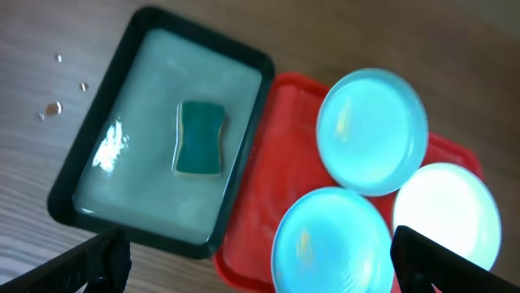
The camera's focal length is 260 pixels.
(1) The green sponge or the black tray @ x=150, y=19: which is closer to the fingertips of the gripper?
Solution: green sponge
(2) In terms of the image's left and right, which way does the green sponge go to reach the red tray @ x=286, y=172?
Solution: right
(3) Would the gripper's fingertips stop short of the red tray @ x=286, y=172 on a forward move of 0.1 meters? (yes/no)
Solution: yes
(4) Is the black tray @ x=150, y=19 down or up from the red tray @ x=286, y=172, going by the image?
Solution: up
